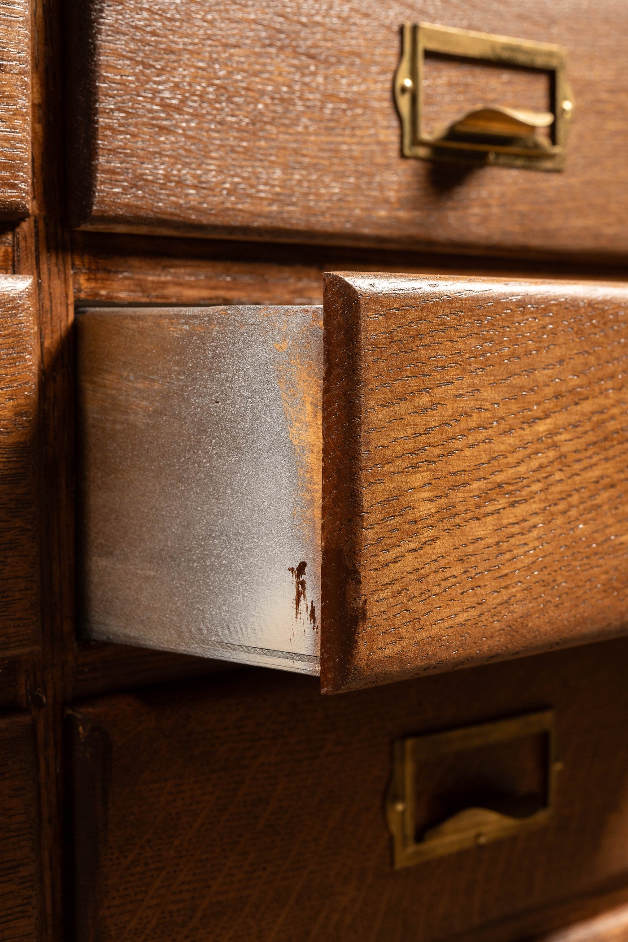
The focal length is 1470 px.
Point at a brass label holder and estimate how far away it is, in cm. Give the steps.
Location: (483, 120)
Opposite edges: (396, 70), (566, 136)
Size in pixels = sqrt((566 - 396)^2 + (136 - 70)^2) = 182 px
Physical size ≈ 6.3 cm
Distance = focal length * physical size / size in pixels = 1470 * 6.3 / 182 = 50.9 cm
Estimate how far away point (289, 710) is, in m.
0.492
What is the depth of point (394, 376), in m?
0.387
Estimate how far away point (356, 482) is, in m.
0.383
